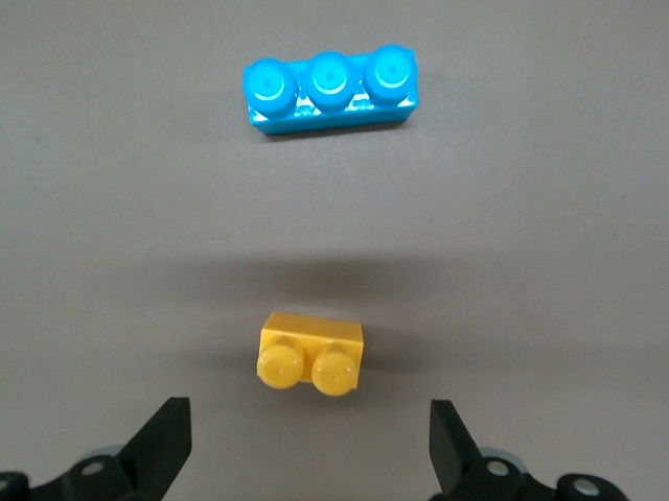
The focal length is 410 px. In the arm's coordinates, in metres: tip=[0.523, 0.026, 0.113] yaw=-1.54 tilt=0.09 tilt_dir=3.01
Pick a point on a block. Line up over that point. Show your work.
Block: pixel (315, 350)
Going straight down, the gripper lands at: (323, 330)
Offset right in the image ≈ -0.004 m
Offset up in the image ≈ -0.009 m
Image right, in the arm's axes = (cos(yaw), sin(yaw)) = (cos(-1.54), sin(-1.54)) = (0.031, -1.000)
Image up, in the arm's axes = (-sin(yaw), cos(yaw)) = (1.000, 0.031)
Move = offset right × image right + offset up × image up = -0.004 × (0.031, -1.000) + (-0.009) × (1.000, 0.031) = (-0.009, 0.004) m
Goal = tip + move = (0.523, 0.026) + (-0.009, 0.004) = (0.514, 0.030) m
Distance to move = √((-0.009)² + 0.004²) = 0.010 m
Already lined up (within 0.02 m)? 0.010 < 0.02, so yes
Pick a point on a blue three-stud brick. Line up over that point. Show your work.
Blue three-stud brick: pixel (332, 89)
Going straight down, the gripper lands at: (323, 330)
Offset right in the image ≈ 0.009 m
Offset up in the image ≈ 0.138 m
Image right, in the arm's axes = (cos(yaw), sin(yaw)) = (cos(-1.54), sin(-1.54)) = (0.031, -1.000)
Image up, in the arm's axes = (-sin(yaw), cos(yaw)) = (1.000, 0.031)
Move = offset right × image right + offset up × image up = 0.009 × (0.031, -1.000) + 0.138 × (1.000, 0.031) = (0.138, -0.005) m
Goal = tip + move = (0.523, 0.026) + (0.138, -0.005) = (0.661, 0.021) m
Distance to move = √(0.138² + (-0.005)²) = 0.138 m
Already lined up (within 0.02 m)? 0.138 ≥ 0.02, so no
